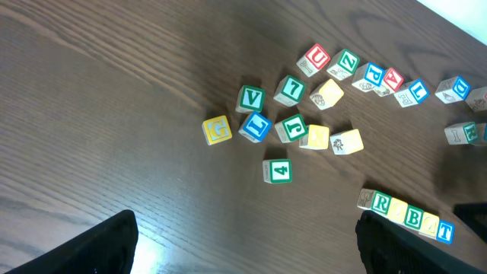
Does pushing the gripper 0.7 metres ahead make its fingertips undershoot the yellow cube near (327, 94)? no
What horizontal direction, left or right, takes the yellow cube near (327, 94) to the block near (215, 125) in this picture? left
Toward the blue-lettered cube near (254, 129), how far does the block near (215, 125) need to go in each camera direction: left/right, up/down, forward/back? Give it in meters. right by 0.049 metres; down by 0.004 metres; forward by 0.011 metres
